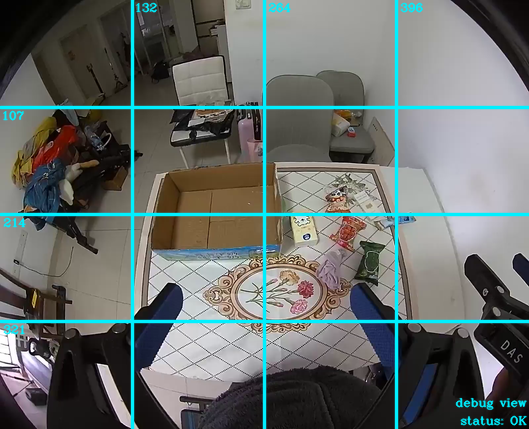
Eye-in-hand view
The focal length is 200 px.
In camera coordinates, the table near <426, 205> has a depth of 0.63 m.
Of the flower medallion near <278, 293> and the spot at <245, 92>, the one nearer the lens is the flower medallion near <278, 293>.
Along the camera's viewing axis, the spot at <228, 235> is 0.58 m out.
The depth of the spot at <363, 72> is 0.99 m.
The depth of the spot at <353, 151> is 1.18 m.
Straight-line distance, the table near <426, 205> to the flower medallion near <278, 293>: 0.69 m.
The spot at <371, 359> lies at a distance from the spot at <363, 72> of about 1.60 m.
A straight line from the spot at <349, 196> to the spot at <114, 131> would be 3.03 m long.
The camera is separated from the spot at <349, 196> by 0.65 m.
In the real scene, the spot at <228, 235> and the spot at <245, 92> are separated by 1.18 m, point to point.
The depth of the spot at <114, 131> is 2.02 m.
